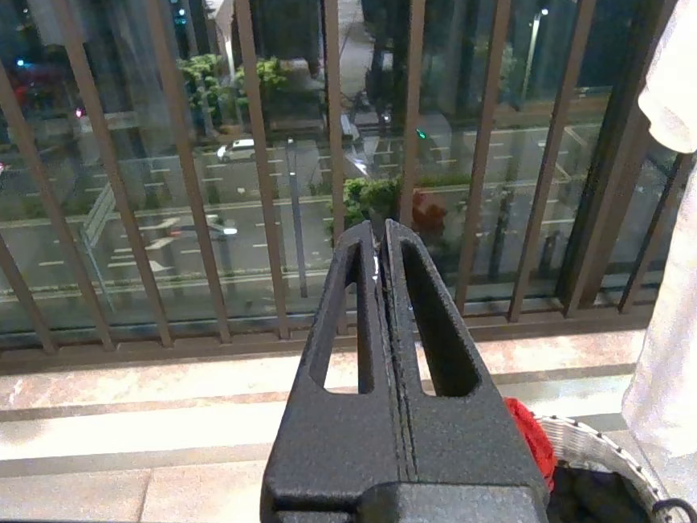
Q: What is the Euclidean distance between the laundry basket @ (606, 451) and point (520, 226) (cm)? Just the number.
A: 45.7
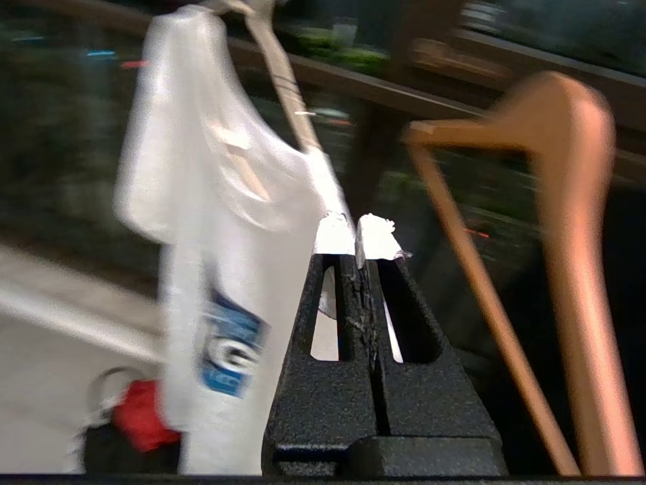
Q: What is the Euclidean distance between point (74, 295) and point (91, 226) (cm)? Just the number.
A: 26.0
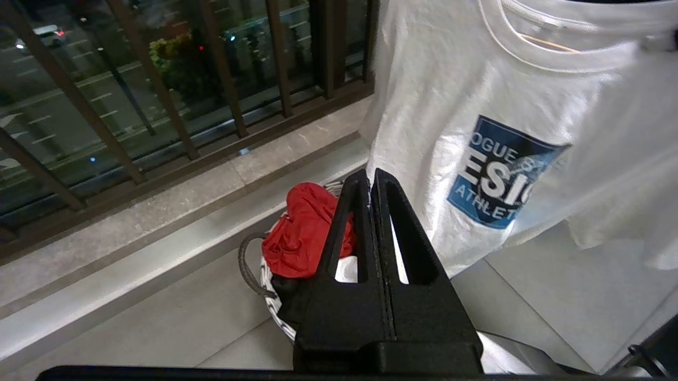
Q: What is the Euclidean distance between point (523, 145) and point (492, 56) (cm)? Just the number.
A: 12.5
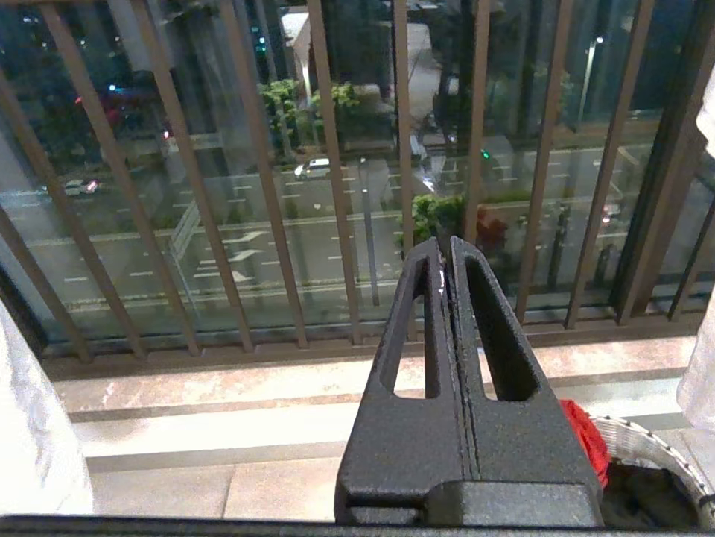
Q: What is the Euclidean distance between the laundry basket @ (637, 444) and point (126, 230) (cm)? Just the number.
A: 112.5
